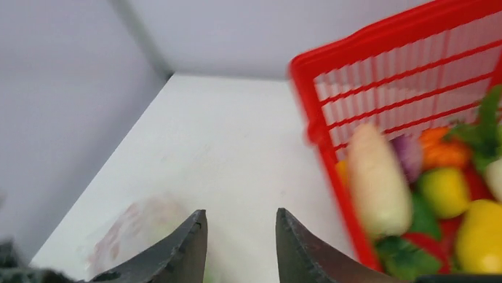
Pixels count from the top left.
### If the purple onion is nudged a bit to the right in the camera view, does the horizontal gap between it and the yellow fruit at (490, 235) shrink?
Yes

### Which word wrongly describes where the purple onion is relative to the yellow fruit at (490, 235), left or right?
Right

### If I poke the basket at (404, 76) on its left side, will it slide toward the centre of the photo?
No

### Suppose the picture is drawn on a screen starting at its top row. Which shows up first, the purple onion or the yellow fruit at (490, 235)?
The purple onion

### Tapping the basket at (404, 76) on its right edge sends it which way, toward the centre or away from the centre of the image?
Toward the centre

